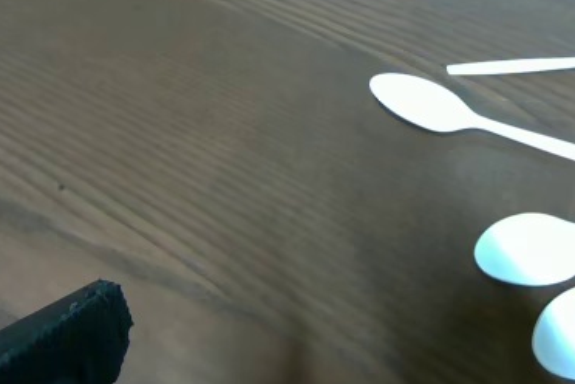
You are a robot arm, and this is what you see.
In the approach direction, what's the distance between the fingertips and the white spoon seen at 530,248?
0.123 m
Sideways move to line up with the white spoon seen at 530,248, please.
right 0.085 m
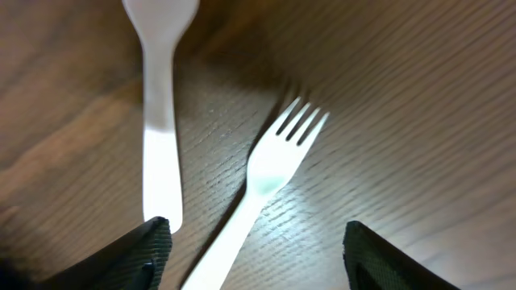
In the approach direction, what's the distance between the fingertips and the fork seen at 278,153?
0.056 m
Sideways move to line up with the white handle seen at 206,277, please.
left 0.033 m
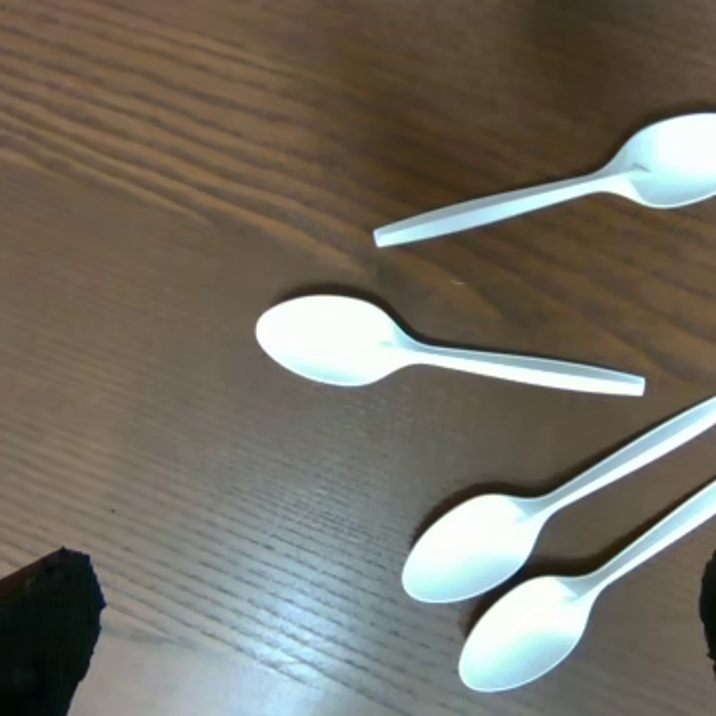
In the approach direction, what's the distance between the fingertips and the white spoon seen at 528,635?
0.126 m
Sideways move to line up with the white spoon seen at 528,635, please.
right 0.059 m
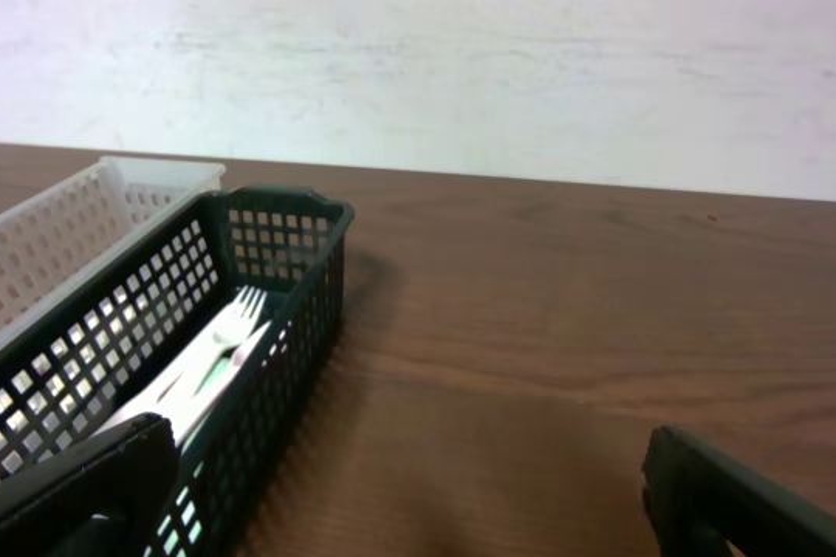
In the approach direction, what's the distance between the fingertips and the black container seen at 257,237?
0.293 m
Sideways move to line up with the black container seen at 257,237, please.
left 0.116 m
